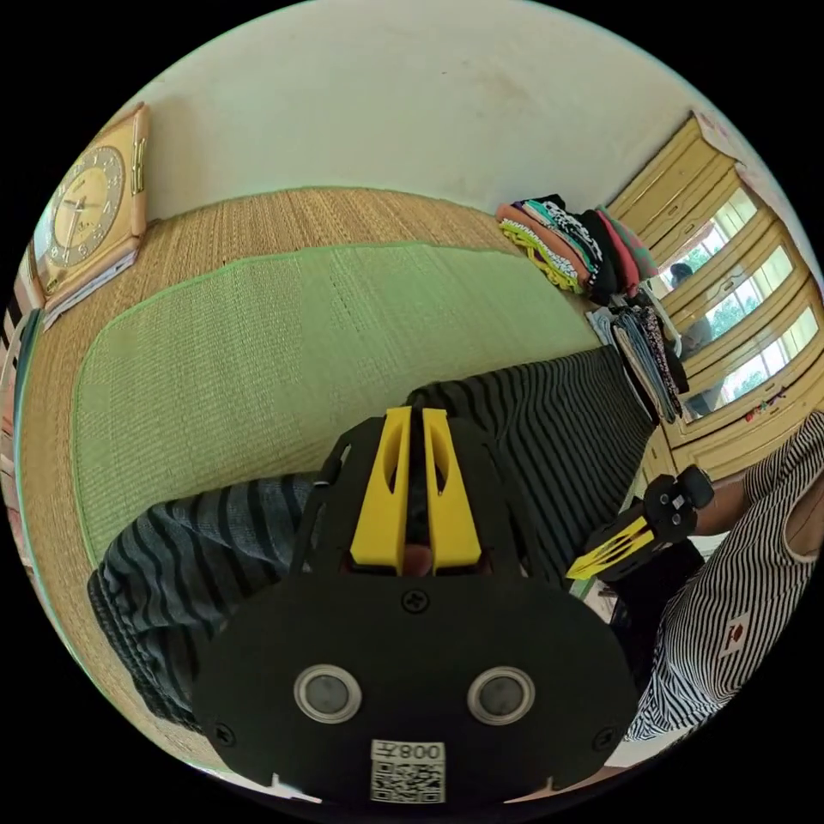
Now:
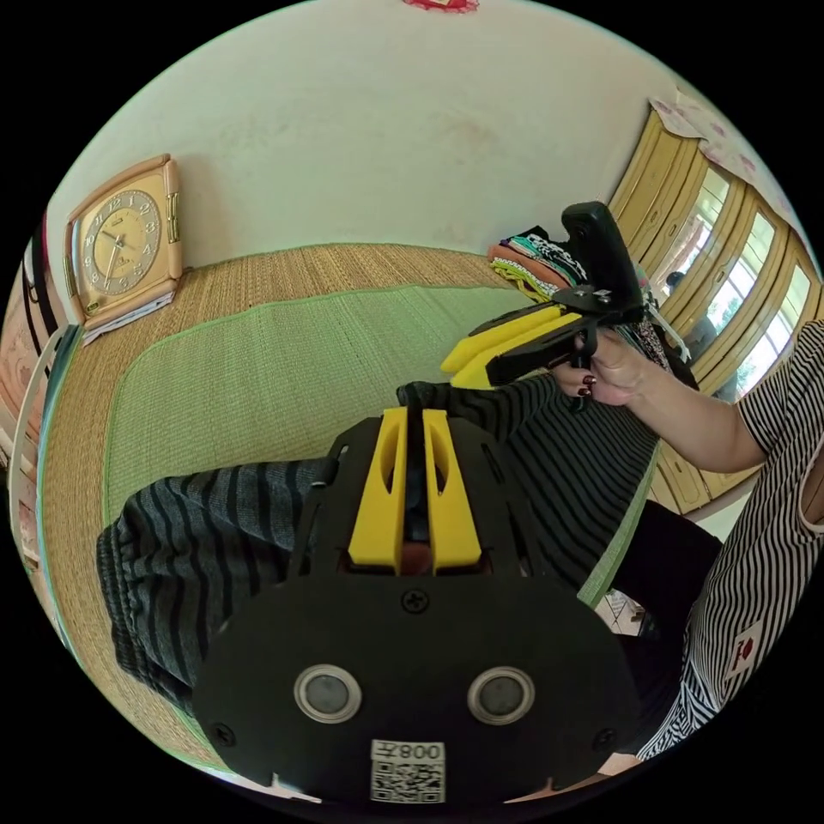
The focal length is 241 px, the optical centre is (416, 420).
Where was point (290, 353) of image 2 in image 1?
[274, 324]
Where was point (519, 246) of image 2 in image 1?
[534, 212]
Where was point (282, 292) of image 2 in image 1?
[264, 244]
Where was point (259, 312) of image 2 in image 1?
[235, 270]
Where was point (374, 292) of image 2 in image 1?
[375, 247]
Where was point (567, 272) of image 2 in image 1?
[582, 248]
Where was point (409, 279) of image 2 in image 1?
[415, 234]
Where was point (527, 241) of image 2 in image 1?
[543, 208]
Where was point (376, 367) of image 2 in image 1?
[380, 345]
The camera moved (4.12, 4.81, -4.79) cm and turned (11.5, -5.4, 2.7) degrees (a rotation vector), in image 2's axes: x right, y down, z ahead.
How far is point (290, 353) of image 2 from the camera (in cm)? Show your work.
In image 1: (274, 324)
Lens distortion: too large to triangulate
Estimated depth ~ 33.3 cm
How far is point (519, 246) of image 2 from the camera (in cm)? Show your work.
In image 1: (534, 212)
Lens distortion: too large to triangulate
Estimated depth ~ 70.0 cm
